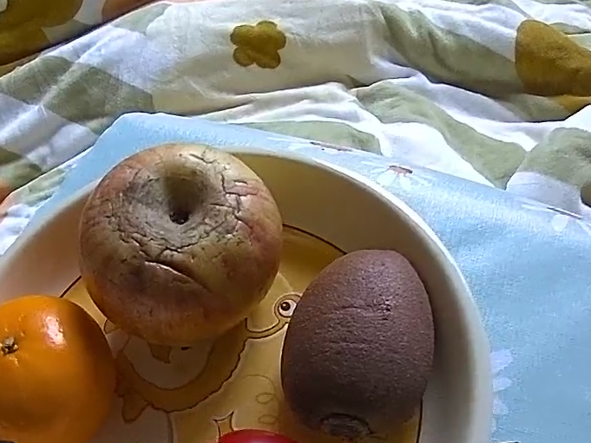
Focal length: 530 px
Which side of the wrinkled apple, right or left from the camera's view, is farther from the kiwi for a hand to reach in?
left

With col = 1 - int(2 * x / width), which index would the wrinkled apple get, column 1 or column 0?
column 1

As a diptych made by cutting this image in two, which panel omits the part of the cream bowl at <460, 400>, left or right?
left

